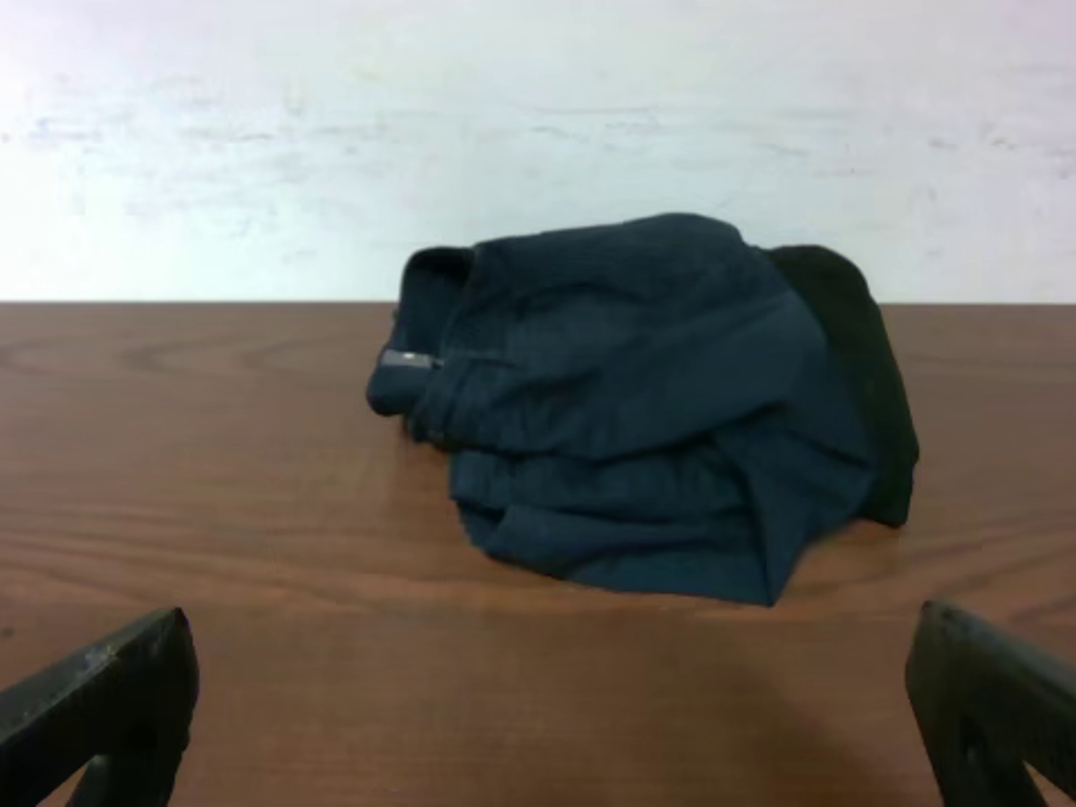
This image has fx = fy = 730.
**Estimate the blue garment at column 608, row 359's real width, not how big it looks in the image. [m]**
0.257 m

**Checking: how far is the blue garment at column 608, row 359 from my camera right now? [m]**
0.407 m

